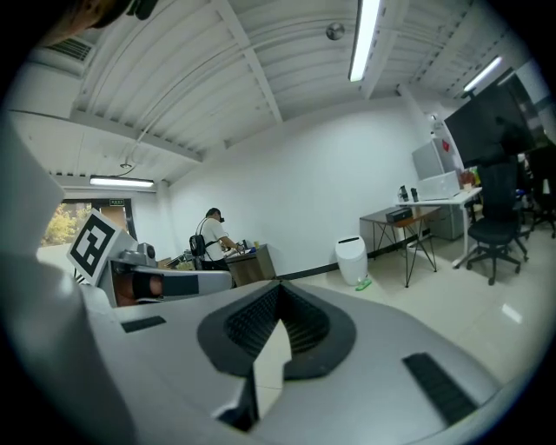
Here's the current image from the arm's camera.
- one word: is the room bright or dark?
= bright
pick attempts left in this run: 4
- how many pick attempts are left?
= 4 attempts
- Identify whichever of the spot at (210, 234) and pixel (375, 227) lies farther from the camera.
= pixel (375, 227)
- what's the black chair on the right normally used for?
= sitting at a desk
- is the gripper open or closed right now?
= can't tell for sure from this view
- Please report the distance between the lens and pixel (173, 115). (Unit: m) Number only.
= 1.22
